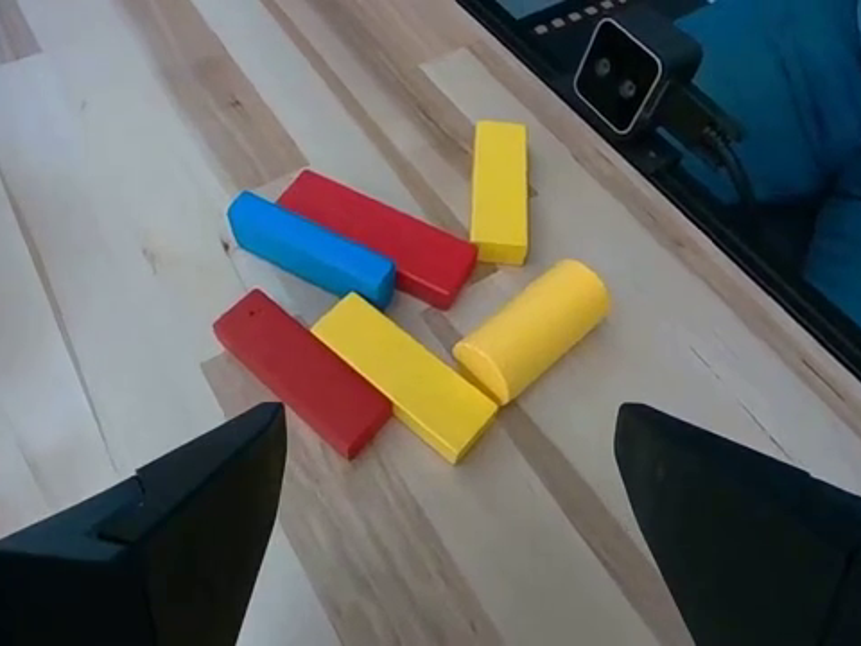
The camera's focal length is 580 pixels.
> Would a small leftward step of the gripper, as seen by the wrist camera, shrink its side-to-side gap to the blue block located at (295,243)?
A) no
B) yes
B) yes
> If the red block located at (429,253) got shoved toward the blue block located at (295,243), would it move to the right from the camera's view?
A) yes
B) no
B) no
